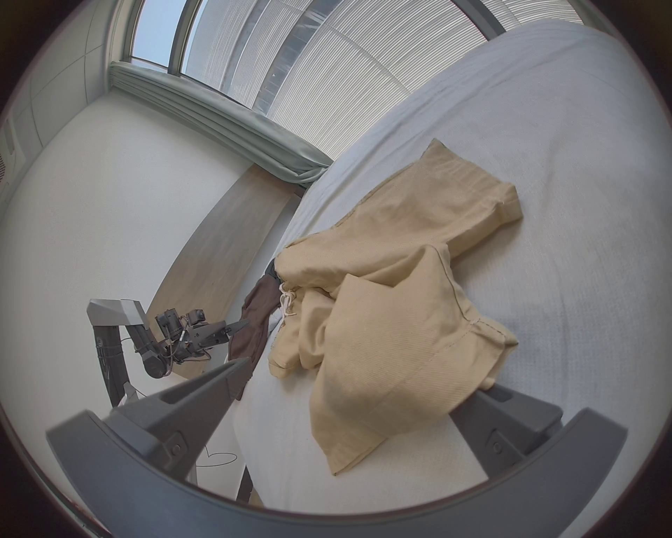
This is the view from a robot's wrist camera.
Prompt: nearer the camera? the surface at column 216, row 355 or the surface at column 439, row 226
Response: The surface at column 439, row 226

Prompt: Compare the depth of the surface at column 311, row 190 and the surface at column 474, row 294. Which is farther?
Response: The surface at column 311, row 190

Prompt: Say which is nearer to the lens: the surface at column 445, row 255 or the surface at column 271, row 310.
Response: The surface at column 445, row 255

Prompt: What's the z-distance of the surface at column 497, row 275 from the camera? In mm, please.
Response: Around 109 mm

